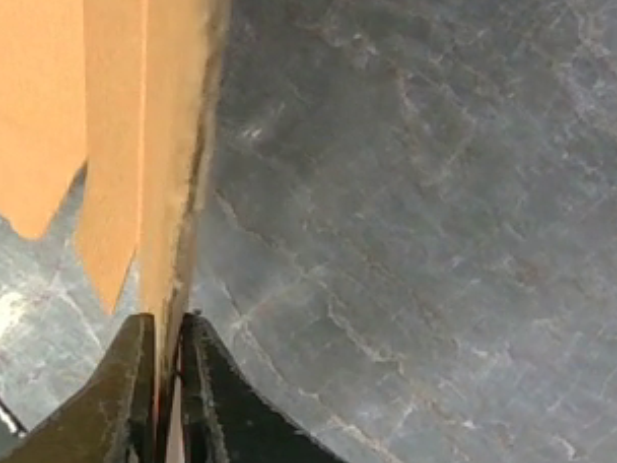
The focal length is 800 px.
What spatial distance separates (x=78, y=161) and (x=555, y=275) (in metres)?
0.199

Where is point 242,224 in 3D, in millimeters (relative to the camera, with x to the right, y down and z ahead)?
(-29, -3, 339)

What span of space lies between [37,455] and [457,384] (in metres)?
0.299

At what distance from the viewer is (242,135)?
32.2 centimetres

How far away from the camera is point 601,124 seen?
31.1cm

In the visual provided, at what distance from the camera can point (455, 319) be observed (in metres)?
0.350

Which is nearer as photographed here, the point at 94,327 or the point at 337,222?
the point at 337,222

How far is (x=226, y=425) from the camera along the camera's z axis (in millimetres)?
92

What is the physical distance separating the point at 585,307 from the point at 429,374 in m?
0.070

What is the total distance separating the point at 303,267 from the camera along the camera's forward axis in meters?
0.345

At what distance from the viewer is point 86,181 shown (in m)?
0.329

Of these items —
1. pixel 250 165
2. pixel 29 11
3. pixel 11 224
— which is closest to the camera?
pixel 29 11

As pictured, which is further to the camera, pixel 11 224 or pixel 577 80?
pixel 11 224

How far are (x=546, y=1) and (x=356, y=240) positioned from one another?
11.4 centimetres

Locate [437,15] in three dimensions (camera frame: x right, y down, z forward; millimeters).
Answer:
(45, -78, 299)

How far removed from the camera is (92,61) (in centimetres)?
29.1

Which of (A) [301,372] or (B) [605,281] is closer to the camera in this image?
(B) [605,281]

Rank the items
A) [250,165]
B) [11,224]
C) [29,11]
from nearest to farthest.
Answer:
[29,11]
[250,165]
[11,224]

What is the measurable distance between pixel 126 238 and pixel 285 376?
100mm

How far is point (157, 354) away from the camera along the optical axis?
0.404ft

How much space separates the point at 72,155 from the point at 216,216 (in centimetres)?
6.6

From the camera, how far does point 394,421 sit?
37.4 cm

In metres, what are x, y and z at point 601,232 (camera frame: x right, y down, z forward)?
(0.112, 0.000, 0.328)
